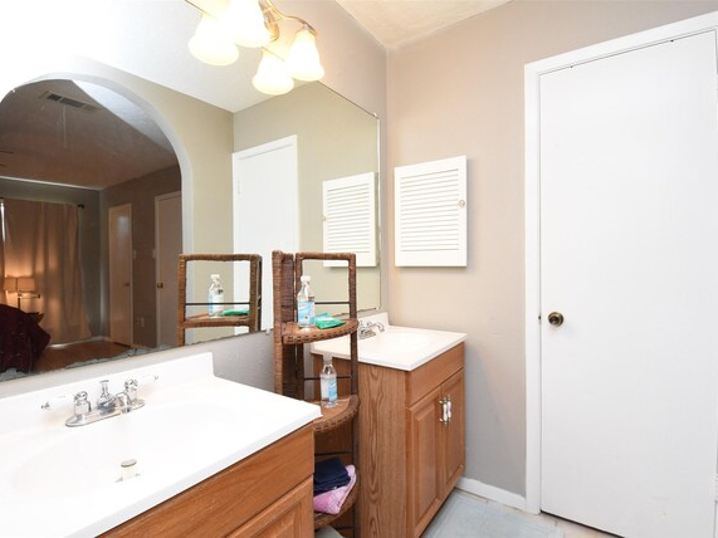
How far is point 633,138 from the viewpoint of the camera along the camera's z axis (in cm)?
151

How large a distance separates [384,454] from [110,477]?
95 centimetres

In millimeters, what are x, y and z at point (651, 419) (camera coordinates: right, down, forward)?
(1208, 620, 1501)

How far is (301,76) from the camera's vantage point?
148 cm

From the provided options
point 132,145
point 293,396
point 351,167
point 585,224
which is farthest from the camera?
point 351,167

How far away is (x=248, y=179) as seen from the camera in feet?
4.53

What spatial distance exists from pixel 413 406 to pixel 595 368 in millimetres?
864

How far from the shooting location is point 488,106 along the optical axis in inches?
71.6

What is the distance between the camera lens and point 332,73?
1760mm

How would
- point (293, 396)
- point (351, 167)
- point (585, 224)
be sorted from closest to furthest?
1. point (293, 396)
2. point (585, 224)
3. point (351, 167)

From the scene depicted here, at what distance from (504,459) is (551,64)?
6.21 ft

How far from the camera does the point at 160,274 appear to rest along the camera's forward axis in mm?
1154

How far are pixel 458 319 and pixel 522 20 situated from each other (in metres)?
1.49

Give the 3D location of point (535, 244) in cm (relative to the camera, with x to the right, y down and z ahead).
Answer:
(83, -12, 171)

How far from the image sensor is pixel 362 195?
77.5 inches

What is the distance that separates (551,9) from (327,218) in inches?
55.2

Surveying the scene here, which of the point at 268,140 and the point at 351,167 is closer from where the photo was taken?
the point at 268,140

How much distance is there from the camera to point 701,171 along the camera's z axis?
1400 mm

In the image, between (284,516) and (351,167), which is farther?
(351,167)

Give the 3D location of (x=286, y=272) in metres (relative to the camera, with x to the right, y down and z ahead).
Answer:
(-0.26, 0.01, 1.27)

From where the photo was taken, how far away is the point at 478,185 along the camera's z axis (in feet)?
6.11

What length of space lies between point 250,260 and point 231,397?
1.73 feet
